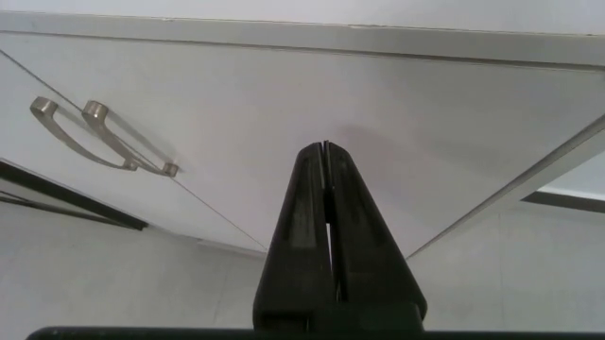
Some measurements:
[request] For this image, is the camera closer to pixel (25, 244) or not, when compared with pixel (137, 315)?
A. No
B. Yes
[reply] A
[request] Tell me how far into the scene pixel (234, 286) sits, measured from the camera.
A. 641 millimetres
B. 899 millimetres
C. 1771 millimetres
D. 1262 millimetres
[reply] B
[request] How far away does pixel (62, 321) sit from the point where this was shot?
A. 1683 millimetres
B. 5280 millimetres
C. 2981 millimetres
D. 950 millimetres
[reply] D
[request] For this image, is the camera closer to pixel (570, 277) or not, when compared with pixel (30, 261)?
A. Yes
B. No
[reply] A
